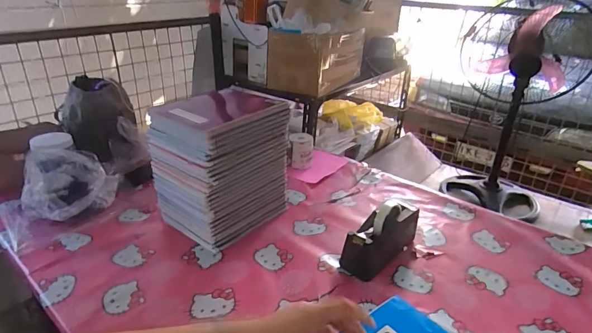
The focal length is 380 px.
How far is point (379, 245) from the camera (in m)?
0.82
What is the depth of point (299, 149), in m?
1.20
